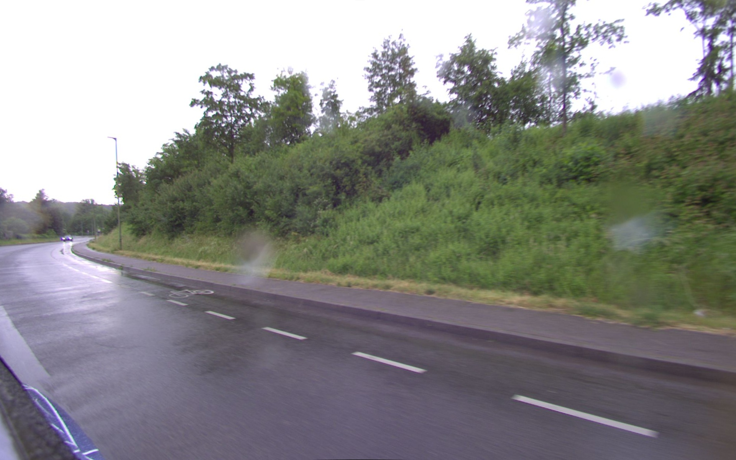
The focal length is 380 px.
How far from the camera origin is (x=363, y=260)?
10637 millimetres

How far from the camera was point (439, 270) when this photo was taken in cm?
915

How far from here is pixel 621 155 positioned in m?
10.7

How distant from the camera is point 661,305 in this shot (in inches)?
245

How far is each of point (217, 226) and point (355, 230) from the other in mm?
10634

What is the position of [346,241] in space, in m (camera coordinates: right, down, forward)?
(-0.51, 0.41, 12.46)

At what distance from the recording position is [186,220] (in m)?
22.5

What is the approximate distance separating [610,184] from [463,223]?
3.76 metres

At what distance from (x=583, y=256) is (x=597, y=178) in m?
3.82

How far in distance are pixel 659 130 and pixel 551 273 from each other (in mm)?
6533

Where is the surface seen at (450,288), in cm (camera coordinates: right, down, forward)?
(188, 123, 808)

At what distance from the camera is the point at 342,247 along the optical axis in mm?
12419

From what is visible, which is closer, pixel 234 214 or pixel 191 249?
pixel 234 214

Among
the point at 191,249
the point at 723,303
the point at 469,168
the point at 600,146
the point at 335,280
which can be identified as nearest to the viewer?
the point at 723,303

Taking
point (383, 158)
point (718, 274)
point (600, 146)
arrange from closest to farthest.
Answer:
point (718, 274)
point (600, 146)
point (383, 158)

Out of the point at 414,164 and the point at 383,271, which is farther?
the point at 414,164

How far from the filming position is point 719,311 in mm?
5806

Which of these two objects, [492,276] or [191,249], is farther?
[191,249]

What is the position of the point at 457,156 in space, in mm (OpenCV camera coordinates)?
(3815, -2801, 15262)

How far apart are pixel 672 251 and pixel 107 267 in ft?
69.9

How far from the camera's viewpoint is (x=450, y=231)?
406 inches

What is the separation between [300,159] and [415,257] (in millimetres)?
10695

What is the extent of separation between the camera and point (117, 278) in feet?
45.2
